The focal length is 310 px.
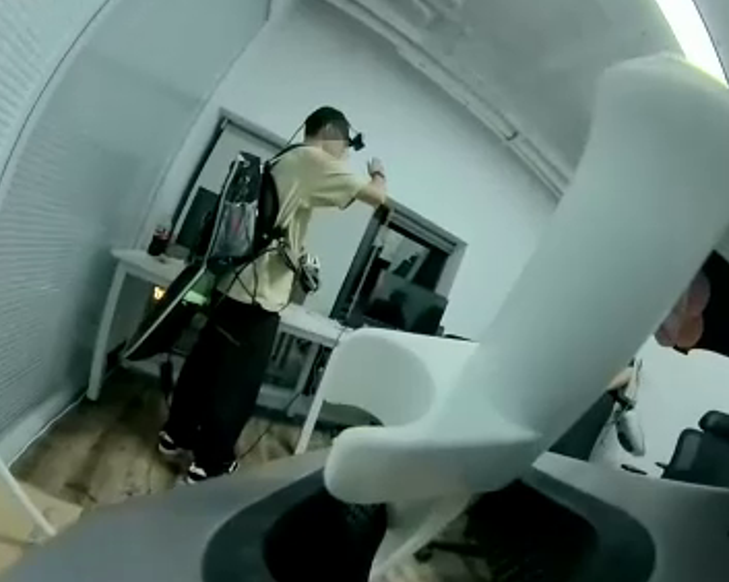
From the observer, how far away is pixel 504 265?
2945 mm

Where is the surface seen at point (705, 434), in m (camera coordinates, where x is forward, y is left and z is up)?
(1.157, -2.135, -0.972)

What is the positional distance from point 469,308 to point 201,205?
233.0 cm

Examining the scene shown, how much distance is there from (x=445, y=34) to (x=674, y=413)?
12.071ft

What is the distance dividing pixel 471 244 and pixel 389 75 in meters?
1.687

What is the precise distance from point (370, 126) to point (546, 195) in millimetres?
2139

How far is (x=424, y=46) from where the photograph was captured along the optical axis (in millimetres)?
1978

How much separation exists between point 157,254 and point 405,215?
1.875 meters

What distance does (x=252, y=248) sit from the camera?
1.131 meters

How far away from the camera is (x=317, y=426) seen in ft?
7.249

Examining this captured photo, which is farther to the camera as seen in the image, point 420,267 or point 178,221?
point 420,267

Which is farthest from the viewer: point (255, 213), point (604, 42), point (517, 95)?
point (517, 95)

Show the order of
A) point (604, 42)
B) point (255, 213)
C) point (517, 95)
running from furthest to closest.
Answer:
point (517, 95) → point (604, 42) → point (255, 213)

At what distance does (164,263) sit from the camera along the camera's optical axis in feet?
5.394

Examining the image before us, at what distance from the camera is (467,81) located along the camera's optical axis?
2.145 m

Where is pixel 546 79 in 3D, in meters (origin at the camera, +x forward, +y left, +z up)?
(2.320, -1.651, 2.089)

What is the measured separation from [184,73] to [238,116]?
83.2 cm

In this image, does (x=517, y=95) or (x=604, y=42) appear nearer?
(x=604, y=42)

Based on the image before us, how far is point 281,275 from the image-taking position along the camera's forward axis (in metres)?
1.214

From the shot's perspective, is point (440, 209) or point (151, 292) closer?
point (151, 292)

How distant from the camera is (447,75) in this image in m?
2.176

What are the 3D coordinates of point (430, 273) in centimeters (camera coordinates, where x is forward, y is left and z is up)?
(293.8, -62.7, 17.0)

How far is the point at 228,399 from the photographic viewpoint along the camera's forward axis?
1220mm
